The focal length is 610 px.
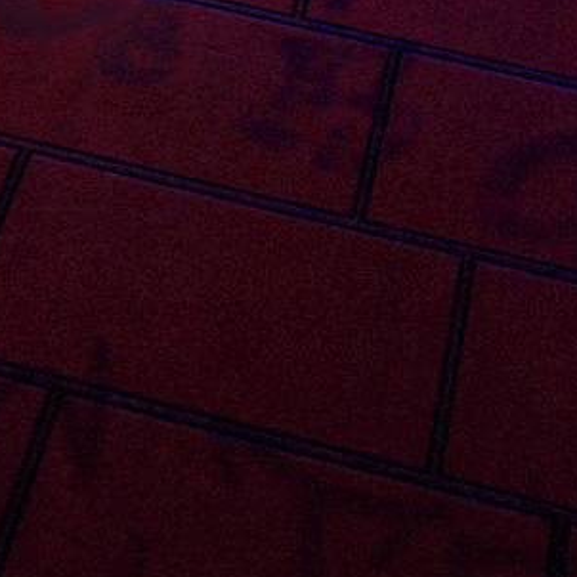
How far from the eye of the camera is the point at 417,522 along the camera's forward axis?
112cm

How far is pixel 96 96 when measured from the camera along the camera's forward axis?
1.44m

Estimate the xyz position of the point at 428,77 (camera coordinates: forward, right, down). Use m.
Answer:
(1.54, 0.32, -0.48)

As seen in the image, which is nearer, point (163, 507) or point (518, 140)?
point (163, 507)

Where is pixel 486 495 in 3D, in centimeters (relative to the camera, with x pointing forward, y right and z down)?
(115, 37, 40)

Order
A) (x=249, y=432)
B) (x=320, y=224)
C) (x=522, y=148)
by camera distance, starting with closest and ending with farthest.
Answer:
(x=249, y=432) < (x=320, y=224) < (x=522, y=148)

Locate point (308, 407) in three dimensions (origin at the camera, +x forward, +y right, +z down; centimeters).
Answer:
(119, 4, 24)

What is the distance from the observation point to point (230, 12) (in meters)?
1.57

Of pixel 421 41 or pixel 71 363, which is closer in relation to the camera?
pixel 71 363

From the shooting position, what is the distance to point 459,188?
1.42m

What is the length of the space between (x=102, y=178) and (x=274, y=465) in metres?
0.73

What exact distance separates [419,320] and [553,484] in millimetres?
408

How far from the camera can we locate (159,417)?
45.6 inches

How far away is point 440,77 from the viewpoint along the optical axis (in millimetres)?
1541

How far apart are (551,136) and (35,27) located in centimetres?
124

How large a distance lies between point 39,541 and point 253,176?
870 mm

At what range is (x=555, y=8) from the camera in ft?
5.42

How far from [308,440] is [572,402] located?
54 centimetres

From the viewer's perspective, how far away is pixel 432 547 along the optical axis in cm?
111

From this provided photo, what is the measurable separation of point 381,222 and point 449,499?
597 millimetres

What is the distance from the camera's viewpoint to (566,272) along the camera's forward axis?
1.36m

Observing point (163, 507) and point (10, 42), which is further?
point (10, 42)

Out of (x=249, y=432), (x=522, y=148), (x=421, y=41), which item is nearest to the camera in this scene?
(x=249, y=432)
